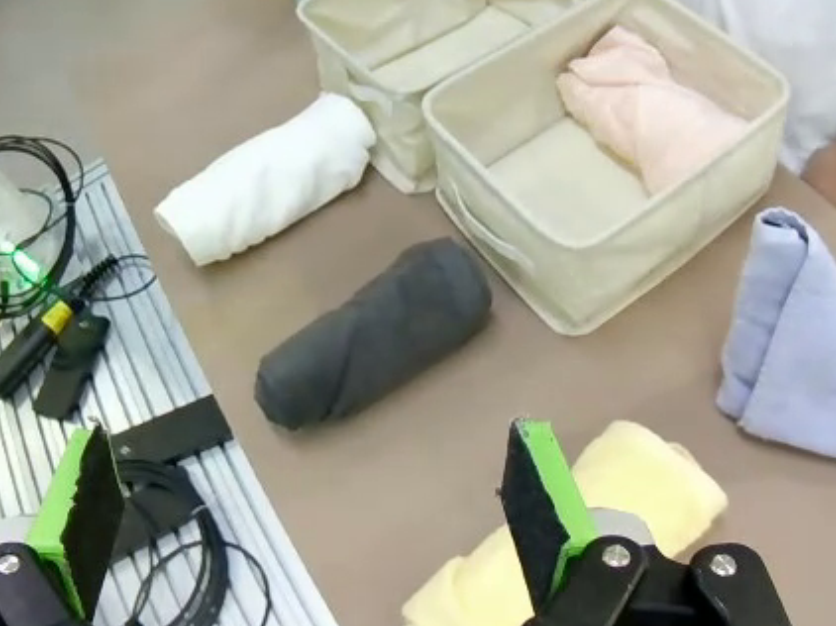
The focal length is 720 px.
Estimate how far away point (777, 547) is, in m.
0.430
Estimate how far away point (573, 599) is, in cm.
9.7
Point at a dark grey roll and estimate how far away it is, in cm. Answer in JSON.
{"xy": [428, 302], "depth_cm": 57.6}
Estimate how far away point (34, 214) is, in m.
1.015
